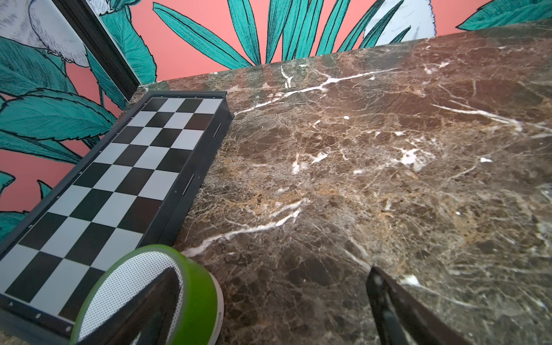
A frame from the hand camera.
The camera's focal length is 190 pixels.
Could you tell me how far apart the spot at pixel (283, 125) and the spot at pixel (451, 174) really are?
About 17.9 cm.
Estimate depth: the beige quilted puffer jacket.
No beige quilted puffer jacket in view.
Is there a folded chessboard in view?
Yep.
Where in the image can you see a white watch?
No white watch visible.
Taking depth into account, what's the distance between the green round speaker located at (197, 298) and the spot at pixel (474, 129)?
About 29.7 cm.
